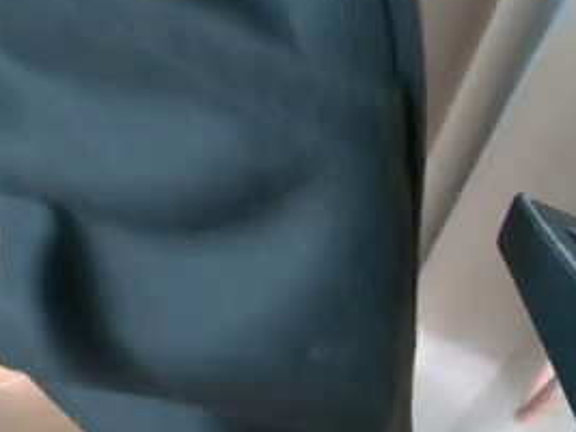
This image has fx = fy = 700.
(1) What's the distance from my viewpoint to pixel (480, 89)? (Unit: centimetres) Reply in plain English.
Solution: The estimated depth of pixel (480, 89) from the camera is 72.3 centimetres.
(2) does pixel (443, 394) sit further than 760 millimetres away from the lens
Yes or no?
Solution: Yes
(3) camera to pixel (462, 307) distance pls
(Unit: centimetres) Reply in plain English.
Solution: Measured from the camera, pixel (462, 307) is 90.2 centimetres away.
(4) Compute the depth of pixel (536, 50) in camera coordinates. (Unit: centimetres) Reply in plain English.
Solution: Pixel (536, 50) appears at a camera distance of 65.9 centimetres.
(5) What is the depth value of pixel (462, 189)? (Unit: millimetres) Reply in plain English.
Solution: The range from the camera to pixel (462, 189) is 817 millimetres.
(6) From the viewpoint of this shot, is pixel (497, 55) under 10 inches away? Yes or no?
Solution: No
